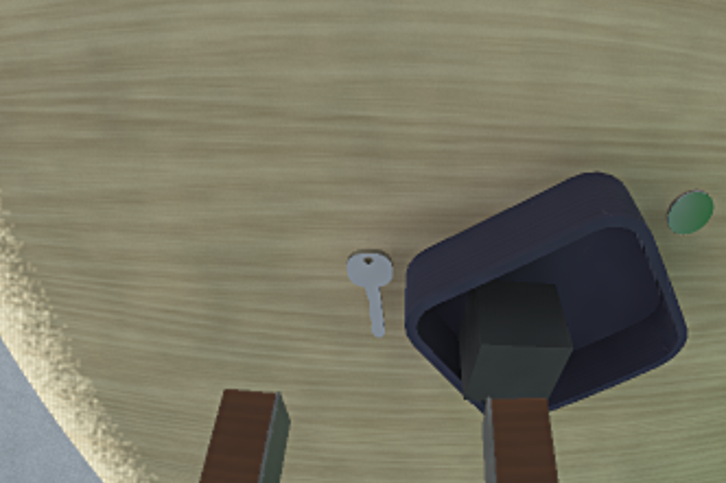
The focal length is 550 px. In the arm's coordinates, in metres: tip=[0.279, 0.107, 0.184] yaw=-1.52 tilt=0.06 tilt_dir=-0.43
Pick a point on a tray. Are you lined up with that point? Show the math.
Tray: at (582, 274)
Spot straight below the gripper: (395, 170)
Offset right in the image ≈ 0.081 m
Offset up in the image ≈ -0.052 m
Image right, in the arm's axes = (cos(yaw), sin(yaw)) = (cos(-1.52), sin(-1.52)) = (0.051, -0.999)
Image up, in the arm's axes = (-sin(yaw), cos(yaw)) = (0.999, 0.051)
Move = offset right × image right + offset up × image up = 0.081 × (0.051, -0.999) + (-0.052) × (0.999, 0.051) = (-0.048, -0.084) m
New position = tip + move = (0.279, 0.107) + (-0.048, -0.084) = (0.231, 0.023) m
Length of the move = √((-0.048)² + (-0.084)²) = 0.097 m
Lined up (within 0.02 m)? 0.097 ≥ 0.02, so no
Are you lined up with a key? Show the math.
Key: at (372, 280)
Spot straight below the gripper: (395, 170)
Offset right in the image ≈ -0.011 m
Offset up in the image ≈ -0.055 m
Image right, in the arm's axes = (cos(yaw), sin(yaw)) = (cos(-1.52), sin(-1.52)) = (0.051, -0.999)
Image up, in the arm's axes = (-sin(yaw), cos(yaw)) = (0.999, 0.051)
Move = offset right × image right + offset up × image up = -0.011 × (0.051, -0.999) + (-0.055) × (0.999, 0.051) = (-0.056, 0.008) m
New position = tip + move = (0.279, 0.107) + (-0.056, 0.008) = (0.223, 0.115) m
Length of the move = √((-0.056)² + 0.008²) = 0.057 m
Lined up (within 0.02 m)? 0.057 ≥ 0.02, so no
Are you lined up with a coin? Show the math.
Coin: at (689, 213)
Spot straight below the gripper: (395, 170)
Offset right in the image ≈ 0.127 m
Offset up in the image ≈ -0.020 m
Image right, in the arm's axes = (cos(yaw), sin(yaw)) = (cos(-1.52), sin(-1.52)) = (0.051, -0.999)
Image up, in the arm's axes = (-sin(yaw), cos(yaw)) = (0.999, 0.051)
Move = offset right × image right + offset up × image up = 0.127 × (0.051, -0.999) + (-0.020) × (0.999, 0.051) = (-0.014, -0.128) m
New position = tip + move = (0.279, 0.107) + (-0.014, -0.128) = (0.265, -0.021) m
Length of the move = √((-0.014)² + (-0.128)²) = 0.129 m
Lined up (within 0.02 m)? 0.129 ≥ 0.02, so no
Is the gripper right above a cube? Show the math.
Cube: at (512, 342)
Spot straight below the gripper: (395, 170)
Offset right in the image ≈ 0.045 m
Offset up in the image ≈ -0.054 m
Image right, in the arm's axes = (cos(yaw), sin(yaw)) = (cos(-1.52), sin(-1.52)) = (0.051, -0.999)
Image up, in the arm's axes = (-sin(yaw), cos(yaw)) = (0.999, 0.051)
Move = offset right × image right + offset up × image up = 0.045 × (0.051, -0.999) + (-0.054) × (0.999, 0.051) = (-0.052, -0.048) m
New position = tip + move = (0.279, 0.107) + (-0.052, -0.048) = (0.227, 0.059) m
Length of the move = √((-0.052)² + (-0.048)²) = 0.071 m
Lined up (within 0.02 m)? 0.071 ≥ 0.02, so no
